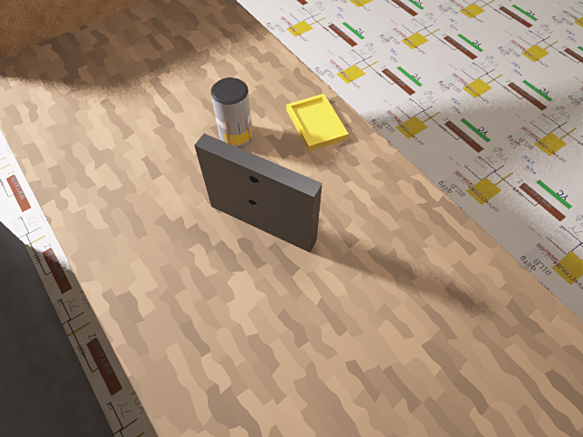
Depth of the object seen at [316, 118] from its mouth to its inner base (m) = 0.01
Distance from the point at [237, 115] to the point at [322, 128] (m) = 0.18
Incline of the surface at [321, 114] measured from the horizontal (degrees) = 0
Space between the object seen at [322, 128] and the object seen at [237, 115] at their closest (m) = 0.08
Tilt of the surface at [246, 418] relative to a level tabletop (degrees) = 0
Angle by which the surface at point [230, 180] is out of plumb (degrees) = 0
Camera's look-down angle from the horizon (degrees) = 59
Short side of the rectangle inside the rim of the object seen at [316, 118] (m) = 0.07
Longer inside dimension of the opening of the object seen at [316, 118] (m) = 0.10
